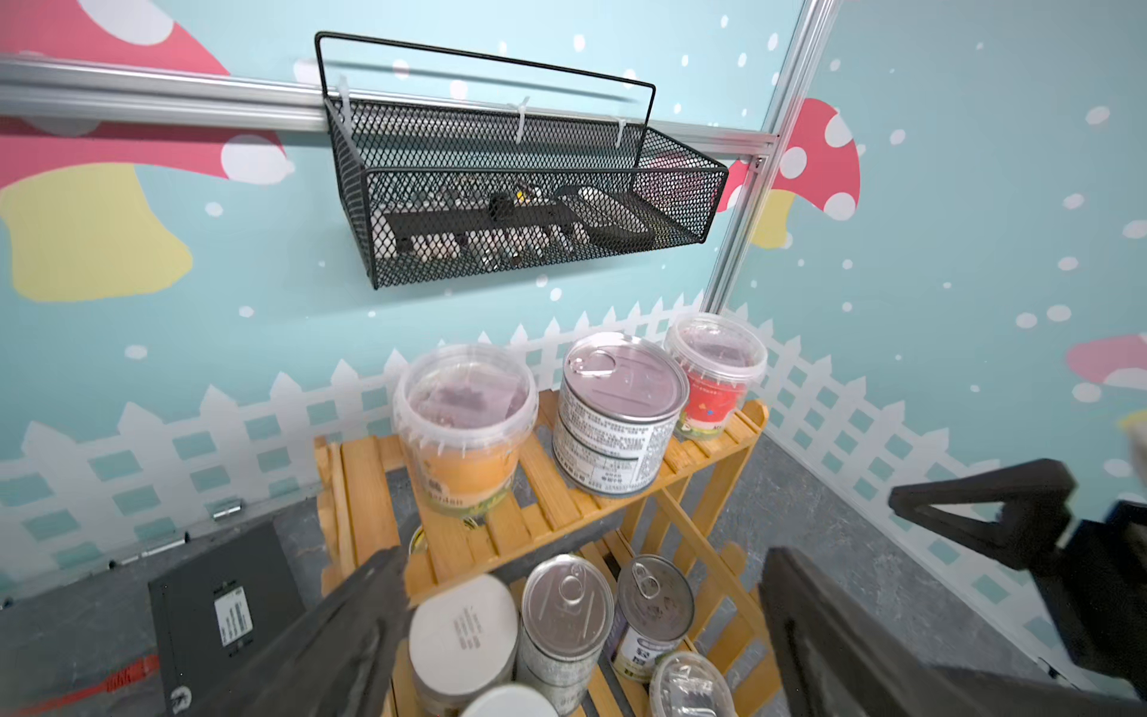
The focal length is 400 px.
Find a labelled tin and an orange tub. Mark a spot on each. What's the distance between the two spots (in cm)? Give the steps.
Labelled tin: at (614, 416), depth ≈ 20.7 cm
Orange tub: at (462, 428), depth ≈ 18.9 cm
Difference in the image plane ≈ 7.4 cm
Depth difference = 20.7 − 18.9 = 1.8 cm
Straight-line distance = √(difference in the image plane² + depth difference²) = √(7.4² + 1.8²) = 7.6 cm
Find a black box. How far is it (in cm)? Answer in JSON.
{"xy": [223, 608], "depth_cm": 37.6}
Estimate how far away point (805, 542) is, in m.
0.575
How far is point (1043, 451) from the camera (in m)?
0.505
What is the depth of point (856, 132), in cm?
61.2
